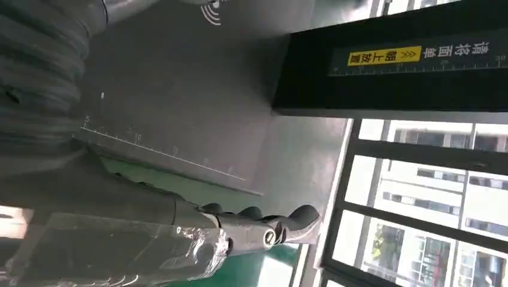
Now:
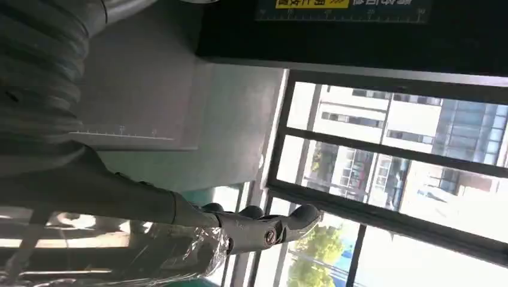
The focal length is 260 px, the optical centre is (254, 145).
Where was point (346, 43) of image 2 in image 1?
[420, 90]
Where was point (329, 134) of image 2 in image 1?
[392, 212]
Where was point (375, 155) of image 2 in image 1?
[452, 247]
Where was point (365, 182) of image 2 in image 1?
[441, 281]
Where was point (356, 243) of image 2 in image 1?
out of view
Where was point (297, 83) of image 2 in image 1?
[356, 157]
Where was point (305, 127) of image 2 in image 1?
[365, 203]
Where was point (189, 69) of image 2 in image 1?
[264, 118]
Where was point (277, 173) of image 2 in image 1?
[332, 255]
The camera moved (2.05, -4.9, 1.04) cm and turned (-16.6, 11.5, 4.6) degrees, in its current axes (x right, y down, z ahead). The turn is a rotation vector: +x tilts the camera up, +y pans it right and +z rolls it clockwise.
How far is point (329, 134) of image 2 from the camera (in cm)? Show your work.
In image 1: (392, 212)
Lens distortion: small
With the camera's turn undone = (392, 212) rotated by (16.6, -11.5, -4.6) degrees = (330, 125)
Parallax in y = 125 − 134 = -9 px, too small to triangulate
Estimated depth ≈ 241.7 cm
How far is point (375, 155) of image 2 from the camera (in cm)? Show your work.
In image 1: (452, 247)
Lens distortion: small
With the camera's turn undone = (452, 247) rotated by (16.6, -11.5, -4.6) degrees = (375, 149)
Parallax in y = 149 − 155 = -6 px, too small to triangulate
Estimated depth ≈ 223.5 cm
